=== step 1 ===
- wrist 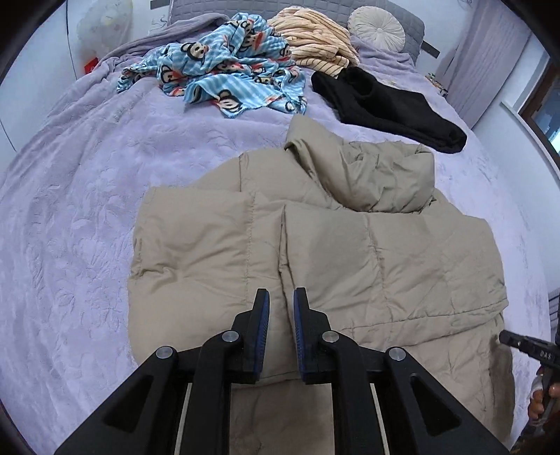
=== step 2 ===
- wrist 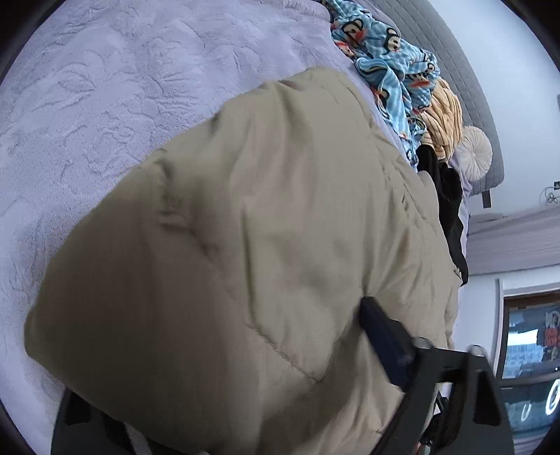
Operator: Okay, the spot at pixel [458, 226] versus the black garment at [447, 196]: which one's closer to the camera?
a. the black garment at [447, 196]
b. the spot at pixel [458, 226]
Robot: a
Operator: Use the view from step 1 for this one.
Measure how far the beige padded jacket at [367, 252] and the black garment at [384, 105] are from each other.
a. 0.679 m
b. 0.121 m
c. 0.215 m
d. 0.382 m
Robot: d
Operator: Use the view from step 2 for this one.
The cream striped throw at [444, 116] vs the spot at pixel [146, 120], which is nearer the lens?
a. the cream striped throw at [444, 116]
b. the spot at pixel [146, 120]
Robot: b
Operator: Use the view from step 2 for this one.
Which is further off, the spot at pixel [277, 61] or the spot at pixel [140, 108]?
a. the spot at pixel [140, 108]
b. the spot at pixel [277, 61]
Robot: b
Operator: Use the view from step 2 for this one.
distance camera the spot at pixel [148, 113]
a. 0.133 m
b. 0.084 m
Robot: b
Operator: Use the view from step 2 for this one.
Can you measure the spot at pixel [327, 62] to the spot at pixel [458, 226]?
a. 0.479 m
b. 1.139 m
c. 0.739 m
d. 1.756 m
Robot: c
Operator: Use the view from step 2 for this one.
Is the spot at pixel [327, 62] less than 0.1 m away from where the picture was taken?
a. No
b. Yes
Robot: a
